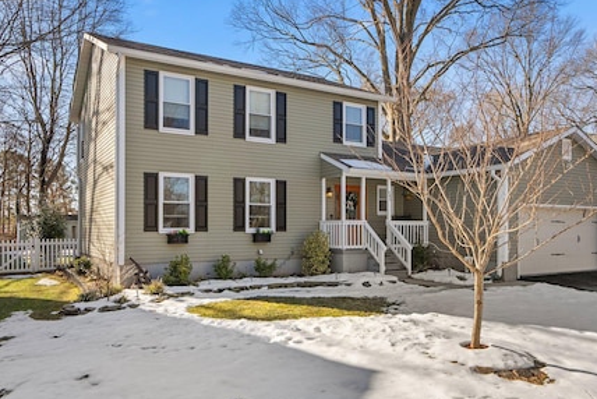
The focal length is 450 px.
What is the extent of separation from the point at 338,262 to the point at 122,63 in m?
7.87

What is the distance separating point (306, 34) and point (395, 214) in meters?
13.1

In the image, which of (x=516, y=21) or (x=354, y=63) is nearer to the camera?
(x=516, y=21)

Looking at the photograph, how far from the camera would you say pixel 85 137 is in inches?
625

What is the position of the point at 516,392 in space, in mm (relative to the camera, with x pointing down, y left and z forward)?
(1967, -2222, 4448)

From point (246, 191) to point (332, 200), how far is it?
3501mm

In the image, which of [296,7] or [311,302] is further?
[296,7]

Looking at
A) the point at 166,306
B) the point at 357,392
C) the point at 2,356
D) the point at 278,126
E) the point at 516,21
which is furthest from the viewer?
the point at 516,21

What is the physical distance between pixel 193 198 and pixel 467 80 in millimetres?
7669

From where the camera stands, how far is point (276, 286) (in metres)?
11.2

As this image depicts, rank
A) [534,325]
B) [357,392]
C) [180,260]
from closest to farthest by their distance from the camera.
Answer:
1. [357,392]
2. [534,325]
3. [180,260]

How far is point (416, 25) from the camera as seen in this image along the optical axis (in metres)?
23.1

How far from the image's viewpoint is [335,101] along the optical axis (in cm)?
1459

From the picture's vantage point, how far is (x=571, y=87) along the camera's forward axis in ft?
50.2

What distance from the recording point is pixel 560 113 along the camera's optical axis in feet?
26.6

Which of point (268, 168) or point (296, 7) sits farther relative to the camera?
point (296, 7)

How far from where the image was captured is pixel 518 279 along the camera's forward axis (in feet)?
43.1

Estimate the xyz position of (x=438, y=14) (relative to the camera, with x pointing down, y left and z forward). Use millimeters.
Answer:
(-9282, -7076, 22719)

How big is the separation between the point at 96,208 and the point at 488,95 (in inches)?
461

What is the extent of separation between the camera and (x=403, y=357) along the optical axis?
5528mm

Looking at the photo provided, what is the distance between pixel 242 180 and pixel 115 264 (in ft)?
13.1

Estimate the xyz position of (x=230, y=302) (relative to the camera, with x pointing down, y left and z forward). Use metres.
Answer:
(2.13, 1.39, 9.28)

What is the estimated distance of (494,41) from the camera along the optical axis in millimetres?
17102
